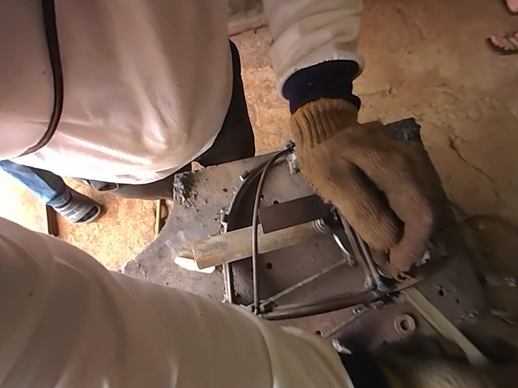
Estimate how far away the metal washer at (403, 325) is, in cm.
34.5
